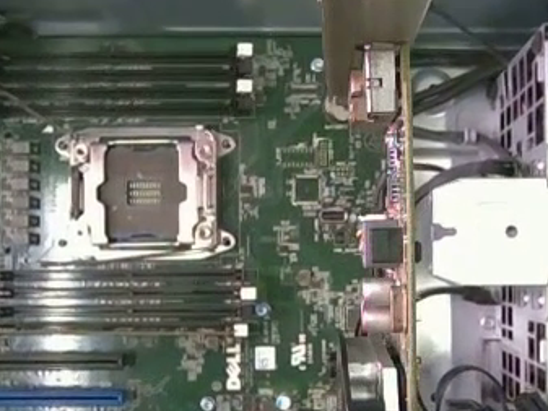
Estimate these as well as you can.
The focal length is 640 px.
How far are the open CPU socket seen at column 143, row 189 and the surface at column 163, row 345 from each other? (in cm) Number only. 9.0
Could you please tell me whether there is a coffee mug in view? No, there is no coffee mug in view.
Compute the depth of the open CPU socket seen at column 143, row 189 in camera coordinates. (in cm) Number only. 37.8
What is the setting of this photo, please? Inside an open computer case
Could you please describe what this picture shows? It shows a green Dell computer motherboard seen from above, with a metal-framed CPU socket, rows of slots and connectors along one edge, beside a metal panel with cables.
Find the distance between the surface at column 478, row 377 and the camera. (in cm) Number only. 36.1
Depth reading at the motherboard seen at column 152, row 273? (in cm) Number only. 37.2
